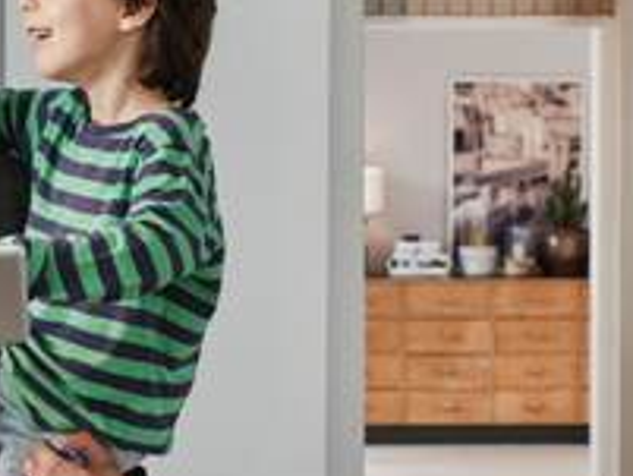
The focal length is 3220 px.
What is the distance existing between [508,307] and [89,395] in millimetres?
9672

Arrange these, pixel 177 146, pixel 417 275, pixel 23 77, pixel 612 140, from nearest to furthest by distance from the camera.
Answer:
1. pixel 177 146
2. pixel 23 77
3. pixel 612 140
4. pixel 417 275

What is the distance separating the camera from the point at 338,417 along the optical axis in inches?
208

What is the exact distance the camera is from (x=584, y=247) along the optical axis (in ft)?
40.1

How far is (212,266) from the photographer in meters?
2.38

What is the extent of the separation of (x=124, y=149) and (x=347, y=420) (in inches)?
118

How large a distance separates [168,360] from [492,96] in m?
10.3

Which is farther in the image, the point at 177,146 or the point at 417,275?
the point at 417,275

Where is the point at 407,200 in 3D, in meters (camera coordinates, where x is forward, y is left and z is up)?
(12.58, -0.36, 0.15)

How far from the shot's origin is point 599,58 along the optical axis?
8.31 m

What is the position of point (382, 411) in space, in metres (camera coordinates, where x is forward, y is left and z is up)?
(11.99, -0.25, -0.64)

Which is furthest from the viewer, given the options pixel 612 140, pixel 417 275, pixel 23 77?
pixel 417 275

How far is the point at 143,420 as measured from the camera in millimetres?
2358

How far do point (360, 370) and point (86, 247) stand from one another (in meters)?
3.16

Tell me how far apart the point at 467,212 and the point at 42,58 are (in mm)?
10133

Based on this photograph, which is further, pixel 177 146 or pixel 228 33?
pixel 228 33

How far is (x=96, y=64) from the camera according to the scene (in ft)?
7.85

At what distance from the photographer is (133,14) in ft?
7.82

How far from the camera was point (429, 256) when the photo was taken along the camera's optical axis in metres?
12.2

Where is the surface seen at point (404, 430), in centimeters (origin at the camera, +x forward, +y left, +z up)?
(1218, -33, -73)

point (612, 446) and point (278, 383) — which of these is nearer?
point (278, 383)

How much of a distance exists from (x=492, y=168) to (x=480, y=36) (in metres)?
0.52

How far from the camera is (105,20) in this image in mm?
2379
